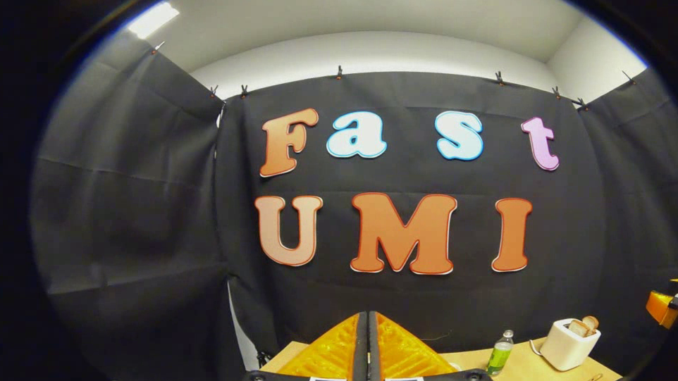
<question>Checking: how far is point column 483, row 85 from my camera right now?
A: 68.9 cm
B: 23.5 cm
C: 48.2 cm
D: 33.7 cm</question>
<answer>A</answer>
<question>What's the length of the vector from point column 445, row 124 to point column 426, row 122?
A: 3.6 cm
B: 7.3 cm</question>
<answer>B</answer>
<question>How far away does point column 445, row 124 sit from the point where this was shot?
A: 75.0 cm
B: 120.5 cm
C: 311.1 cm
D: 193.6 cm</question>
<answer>A</answer>
